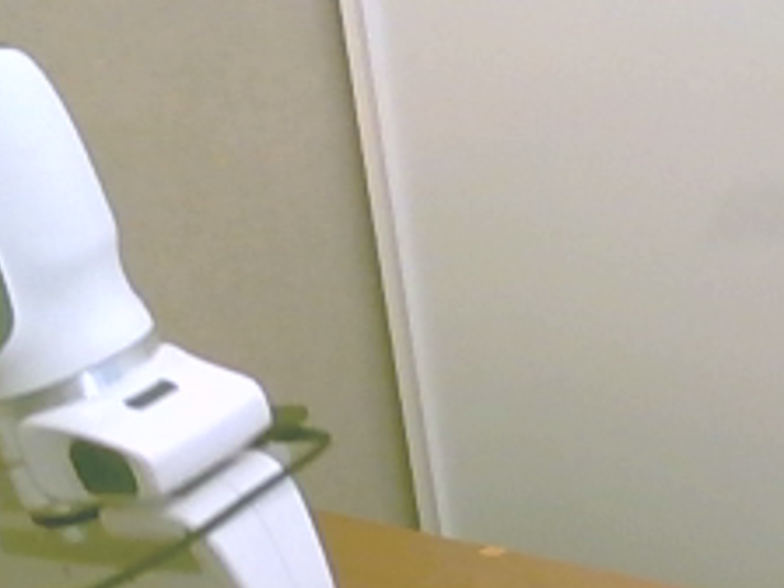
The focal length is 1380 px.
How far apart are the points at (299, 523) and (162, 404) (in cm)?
7.0
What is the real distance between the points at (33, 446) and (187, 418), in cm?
6.3
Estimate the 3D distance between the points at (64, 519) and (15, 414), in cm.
5.3
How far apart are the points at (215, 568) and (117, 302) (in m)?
0.112
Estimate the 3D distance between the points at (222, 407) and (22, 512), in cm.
13.2
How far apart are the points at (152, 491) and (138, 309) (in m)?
0.085
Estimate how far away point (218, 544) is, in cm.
51.2
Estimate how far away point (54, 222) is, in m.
0.520
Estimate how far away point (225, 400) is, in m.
0.530
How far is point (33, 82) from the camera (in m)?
0.523
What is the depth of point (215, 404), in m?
0.528
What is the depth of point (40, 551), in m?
0.602
